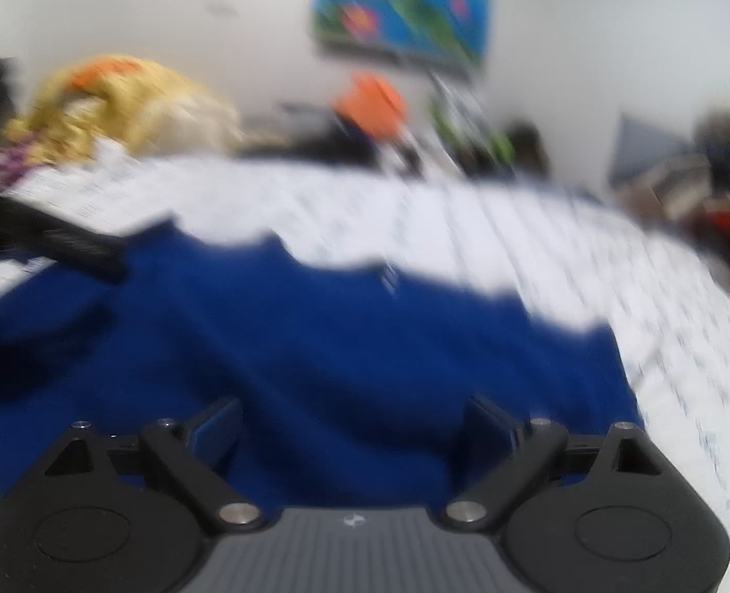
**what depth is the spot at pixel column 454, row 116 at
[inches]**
The camera is separated from the spot at pixel column 454, row 116 by 88.4in.

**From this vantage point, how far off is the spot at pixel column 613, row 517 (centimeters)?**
The spot at pixel column 613, row 517 is at a depth of 4.7cm.

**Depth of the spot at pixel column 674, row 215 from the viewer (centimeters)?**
Measured from the camera, the spot at pixel column 674, row 215 is 118.9cm away.

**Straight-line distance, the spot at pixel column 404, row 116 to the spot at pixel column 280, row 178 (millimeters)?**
The distance of the spot at pixel column 404, row 116 from the spot at pixel column 280, row 178 is about 1066mm.

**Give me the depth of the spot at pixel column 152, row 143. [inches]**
Seen from the camera, the spot at pixel column 152, row 143 lies at a depth of 28.8in.

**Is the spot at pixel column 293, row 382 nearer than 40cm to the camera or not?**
yes

